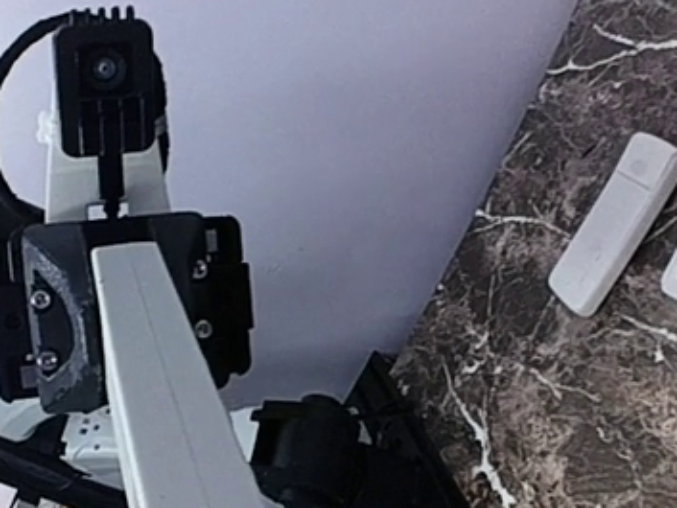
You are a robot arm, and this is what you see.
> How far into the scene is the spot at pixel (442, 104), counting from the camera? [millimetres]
Depth: 659 millimetres.
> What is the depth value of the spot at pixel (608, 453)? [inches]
Depth: 14.6 inches.
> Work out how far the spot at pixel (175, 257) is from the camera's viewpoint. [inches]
About 8.6 inches.
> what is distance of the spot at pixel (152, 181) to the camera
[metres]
It's about 0.243 metres away.
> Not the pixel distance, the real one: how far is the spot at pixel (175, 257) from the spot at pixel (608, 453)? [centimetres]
Close to 29.6 centimetres.
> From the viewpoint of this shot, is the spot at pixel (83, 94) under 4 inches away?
No
